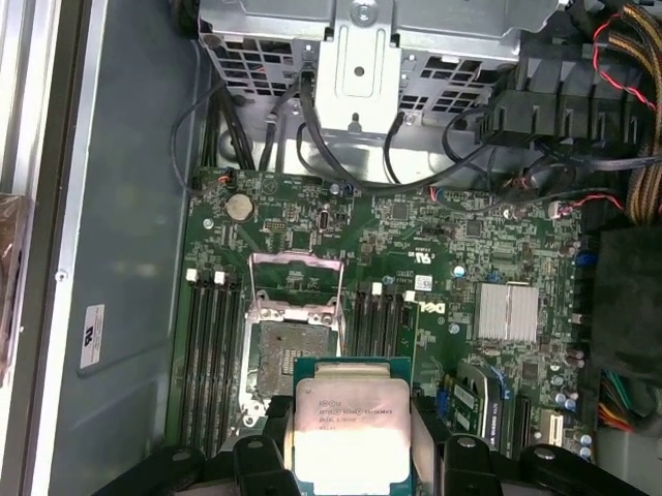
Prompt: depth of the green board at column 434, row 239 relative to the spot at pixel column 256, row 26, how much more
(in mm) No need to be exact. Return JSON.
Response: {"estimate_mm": 75}

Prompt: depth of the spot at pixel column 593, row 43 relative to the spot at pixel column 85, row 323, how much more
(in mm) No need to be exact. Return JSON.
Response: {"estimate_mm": 41}

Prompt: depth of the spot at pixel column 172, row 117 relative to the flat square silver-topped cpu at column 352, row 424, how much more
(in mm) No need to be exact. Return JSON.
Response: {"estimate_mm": 121}

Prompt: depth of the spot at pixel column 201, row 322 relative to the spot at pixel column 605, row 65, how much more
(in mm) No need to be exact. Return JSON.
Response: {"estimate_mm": 67}

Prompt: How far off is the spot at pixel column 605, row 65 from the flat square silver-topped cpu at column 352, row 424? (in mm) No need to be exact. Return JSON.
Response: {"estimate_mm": 252}

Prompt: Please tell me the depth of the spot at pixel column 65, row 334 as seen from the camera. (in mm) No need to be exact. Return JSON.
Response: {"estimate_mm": 164}

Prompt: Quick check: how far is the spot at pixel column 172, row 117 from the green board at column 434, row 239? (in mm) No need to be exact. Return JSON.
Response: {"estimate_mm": 208}

